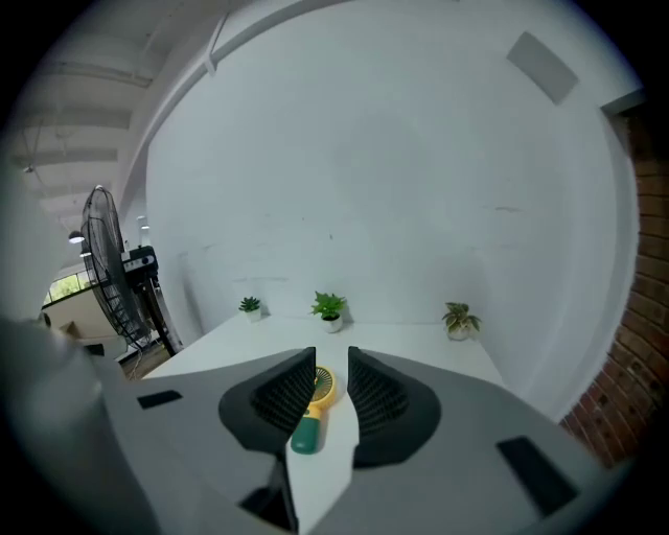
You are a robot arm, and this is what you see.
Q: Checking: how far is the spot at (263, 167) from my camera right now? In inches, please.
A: Approximately 15.9 inches
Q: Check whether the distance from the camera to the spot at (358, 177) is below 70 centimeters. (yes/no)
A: Yes
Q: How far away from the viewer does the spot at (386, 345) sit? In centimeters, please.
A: Approximately 33.9 centimeters
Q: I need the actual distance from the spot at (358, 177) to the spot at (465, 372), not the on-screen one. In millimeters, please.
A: Approximately 476 millimeters
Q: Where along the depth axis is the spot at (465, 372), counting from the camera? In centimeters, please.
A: Approximately 21.5 centimeters
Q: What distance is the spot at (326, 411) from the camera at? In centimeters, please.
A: Approximately 20.5 centimeters
